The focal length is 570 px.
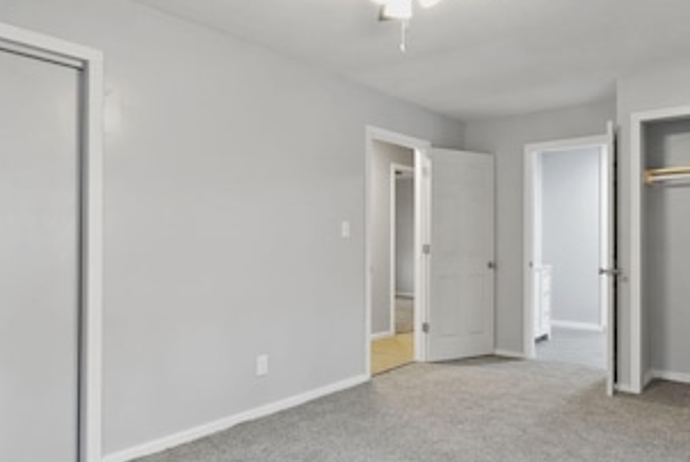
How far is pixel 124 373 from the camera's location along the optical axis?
119 inches

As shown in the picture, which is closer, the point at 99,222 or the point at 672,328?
the point at 99,222

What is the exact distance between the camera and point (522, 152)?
18.0 ft

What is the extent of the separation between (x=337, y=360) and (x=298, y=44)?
7.44 ft

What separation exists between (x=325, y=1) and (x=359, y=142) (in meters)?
1.61

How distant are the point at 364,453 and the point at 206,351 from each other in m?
1.11

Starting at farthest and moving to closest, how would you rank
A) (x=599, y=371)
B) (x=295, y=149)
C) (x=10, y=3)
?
(x=599, y=371)
(x=295, y=149)
(x=10, y=3)

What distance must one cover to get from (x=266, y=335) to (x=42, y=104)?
186cm

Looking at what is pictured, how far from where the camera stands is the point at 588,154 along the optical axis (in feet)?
23.8

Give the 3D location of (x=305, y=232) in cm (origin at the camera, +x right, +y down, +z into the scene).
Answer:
(-27, 1, 405)

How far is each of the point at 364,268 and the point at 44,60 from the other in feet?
8.47

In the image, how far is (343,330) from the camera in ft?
14.3

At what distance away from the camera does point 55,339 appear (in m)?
2.84

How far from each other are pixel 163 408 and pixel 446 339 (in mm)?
2872

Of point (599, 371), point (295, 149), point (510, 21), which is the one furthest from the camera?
point (599, 371)

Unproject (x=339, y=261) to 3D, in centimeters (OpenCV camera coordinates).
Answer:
(-3, 24, 431)

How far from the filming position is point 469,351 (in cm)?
543

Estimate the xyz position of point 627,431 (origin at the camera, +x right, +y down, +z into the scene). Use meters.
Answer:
(1.70, 1.20, 3.27)

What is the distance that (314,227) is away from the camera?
411 cm

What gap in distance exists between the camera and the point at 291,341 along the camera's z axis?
3941 millimetres

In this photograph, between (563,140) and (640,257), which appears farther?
(563,140)

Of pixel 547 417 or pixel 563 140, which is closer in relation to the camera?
pixel 547 417

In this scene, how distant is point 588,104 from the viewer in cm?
504
